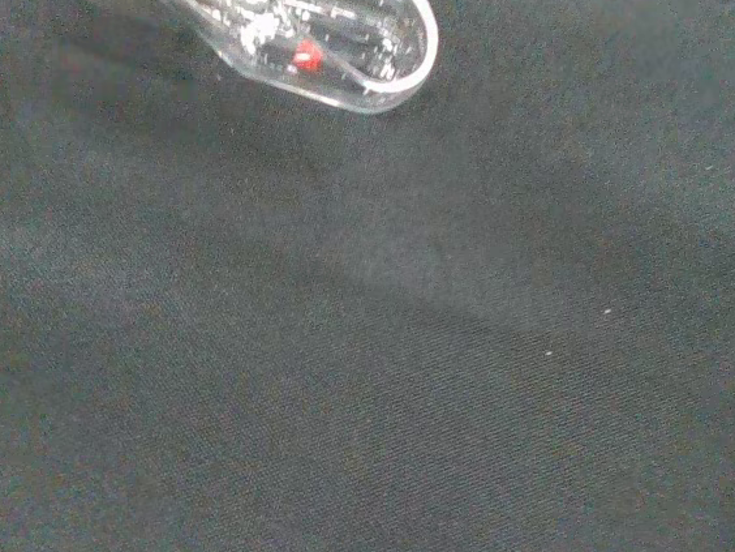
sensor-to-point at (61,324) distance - 18.5cm
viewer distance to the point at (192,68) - 21.0cm
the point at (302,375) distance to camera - 18.9cm
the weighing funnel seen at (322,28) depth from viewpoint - 20.8cm
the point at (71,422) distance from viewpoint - 17.9cm
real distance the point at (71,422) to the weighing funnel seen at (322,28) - 11.4cm
